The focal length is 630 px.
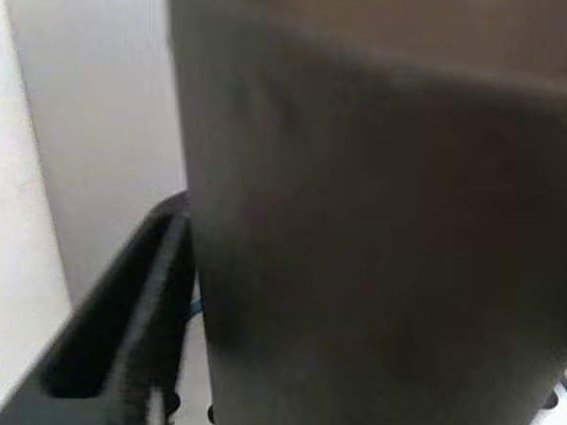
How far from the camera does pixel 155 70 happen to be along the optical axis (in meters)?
0.14

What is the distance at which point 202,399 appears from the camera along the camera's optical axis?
173 millimetres

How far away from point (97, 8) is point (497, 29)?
0.252 feet

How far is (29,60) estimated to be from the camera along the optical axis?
117 millimetres

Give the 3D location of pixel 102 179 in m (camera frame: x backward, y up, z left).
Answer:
(-0.141, 0.007, 0.039)

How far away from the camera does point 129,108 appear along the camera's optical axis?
14.0 cm

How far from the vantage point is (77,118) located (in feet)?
0.43

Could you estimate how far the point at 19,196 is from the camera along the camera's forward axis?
129mm

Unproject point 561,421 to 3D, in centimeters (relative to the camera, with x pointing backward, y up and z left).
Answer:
(-16.7, -5.8, -7.7)

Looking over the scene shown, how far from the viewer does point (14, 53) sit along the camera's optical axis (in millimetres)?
115

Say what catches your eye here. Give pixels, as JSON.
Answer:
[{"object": "cup", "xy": [426, 169]}]

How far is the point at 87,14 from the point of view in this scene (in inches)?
4.81
